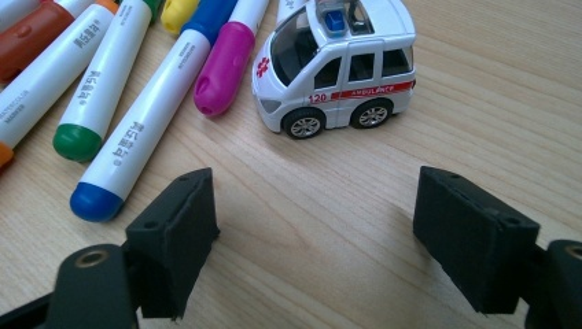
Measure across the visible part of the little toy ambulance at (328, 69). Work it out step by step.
Actual span ~ 6.0 cm
Endpoints: (253, 69), (413, 69)
Span in pixels = 413 - 253 = 160 px
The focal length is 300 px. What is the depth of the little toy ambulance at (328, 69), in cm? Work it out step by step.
Distance = focal length * actual span / span in pixels = 300 * 6.0 / 160 = 11.2 cm
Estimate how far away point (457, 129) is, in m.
0.13
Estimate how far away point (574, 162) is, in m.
0.12
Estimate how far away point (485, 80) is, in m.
0.14
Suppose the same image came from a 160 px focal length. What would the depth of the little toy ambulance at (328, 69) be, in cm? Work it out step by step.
Distance = focal length * actual span / span in pixels = 160 * 6.0 / 160 = 6.0 cm
